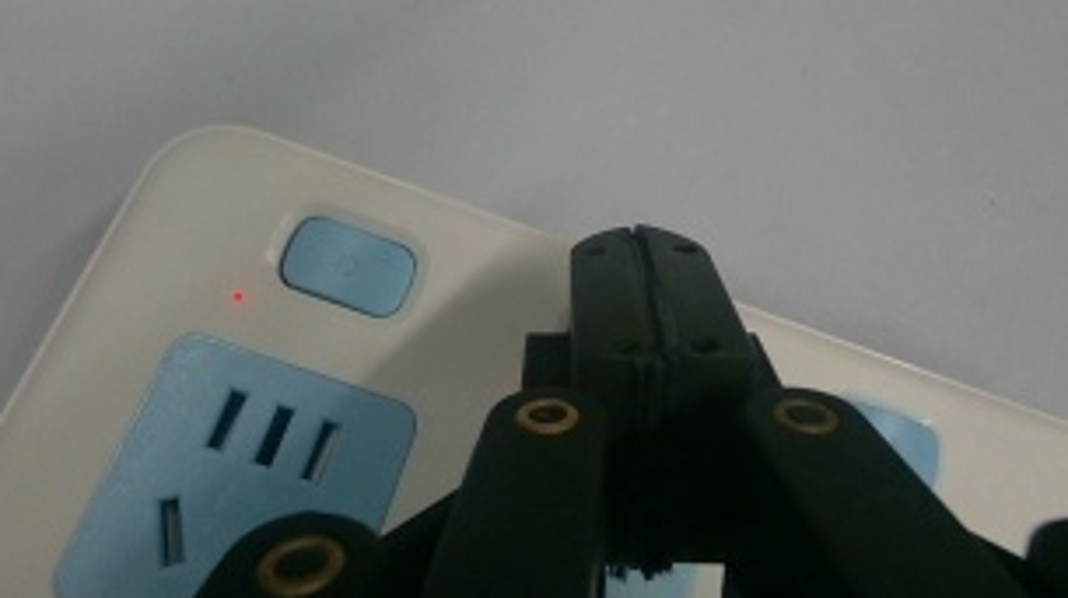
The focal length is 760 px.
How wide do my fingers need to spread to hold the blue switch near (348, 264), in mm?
approximately 12 mm
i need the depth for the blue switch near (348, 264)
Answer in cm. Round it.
approximately 11 cm
